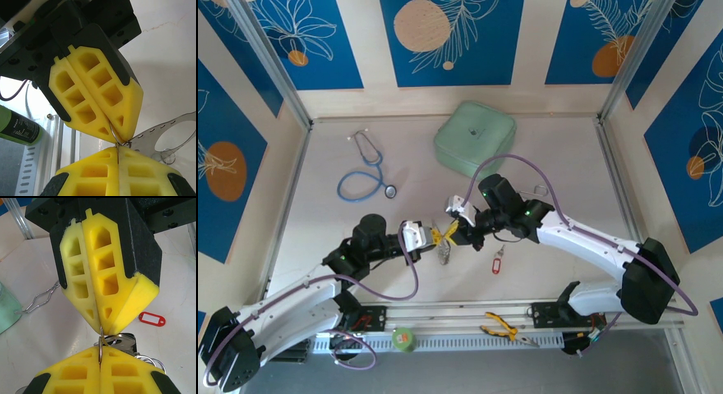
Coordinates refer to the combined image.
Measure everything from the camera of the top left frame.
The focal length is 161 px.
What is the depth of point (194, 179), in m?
0.224
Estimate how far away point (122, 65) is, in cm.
8.8
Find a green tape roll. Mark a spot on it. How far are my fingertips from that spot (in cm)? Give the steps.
Where the fingertips would meet: at (118, 155), depth: about 9.4 cm
Green tape roll: at (10, 124), depth: about 26.5 cm
Ahead = object depth - fingertip depth = 26.5 - 9.4 = 17.1 cm
Right of the fingertips: about -17.7 cm
Down from the fingertips: about 1.1 cm
Distance = sqrt(ahead^2 + right^2 + down^2) = sqrt(17.1^2 + (-17.7)^2 + 1.1^2) = 24.6 cm
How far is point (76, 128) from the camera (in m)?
0.099
